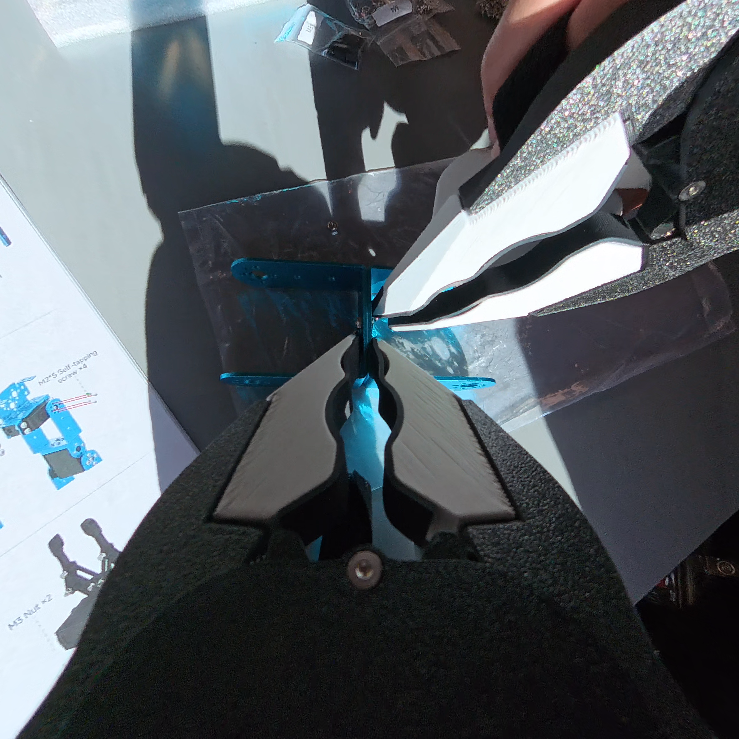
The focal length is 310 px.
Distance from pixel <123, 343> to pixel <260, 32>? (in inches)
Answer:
Approx. 9.3 inches.
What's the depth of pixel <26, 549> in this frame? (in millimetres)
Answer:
Approx. 123 millimetres.
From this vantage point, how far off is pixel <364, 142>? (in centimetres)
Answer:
Approx. 20.3 centimetres.
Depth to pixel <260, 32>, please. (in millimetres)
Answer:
Approx. 216 millimetres.
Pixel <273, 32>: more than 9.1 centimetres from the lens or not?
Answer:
Yes.
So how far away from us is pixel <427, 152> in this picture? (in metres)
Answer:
Approx. 0.208 metres.
